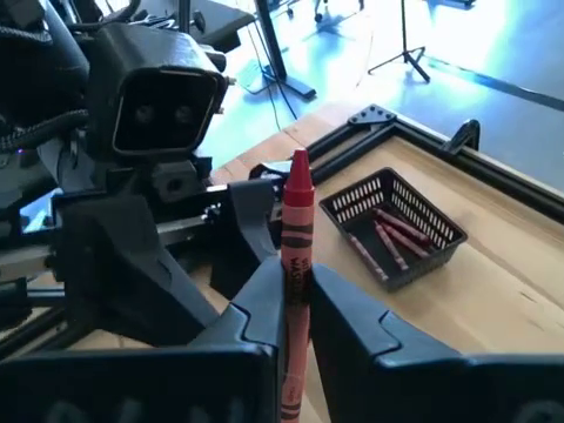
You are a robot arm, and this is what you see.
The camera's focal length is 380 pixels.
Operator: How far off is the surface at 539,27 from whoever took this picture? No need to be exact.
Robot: 93 inches.
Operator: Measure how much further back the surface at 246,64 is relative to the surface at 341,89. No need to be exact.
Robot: Around 26 inches, I think.
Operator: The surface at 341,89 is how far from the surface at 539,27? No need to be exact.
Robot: About 49 inches.
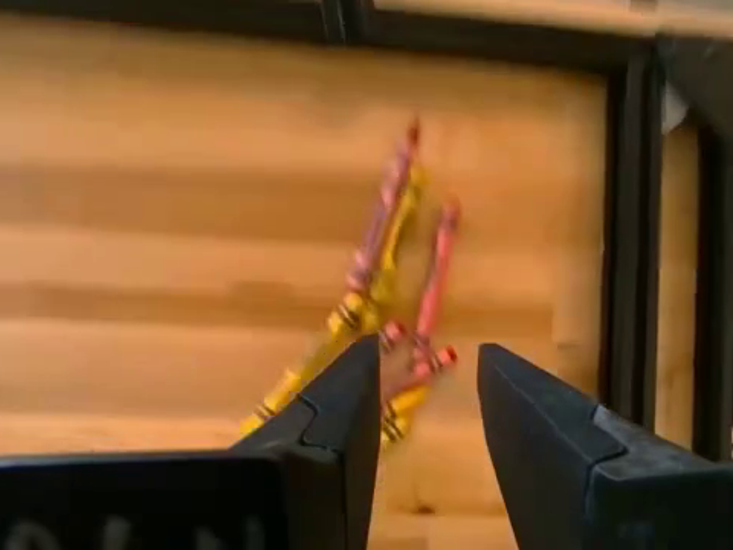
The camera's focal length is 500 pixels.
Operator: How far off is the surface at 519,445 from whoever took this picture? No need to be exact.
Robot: 3 inches.
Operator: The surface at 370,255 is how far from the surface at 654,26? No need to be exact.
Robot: About 7 inches.
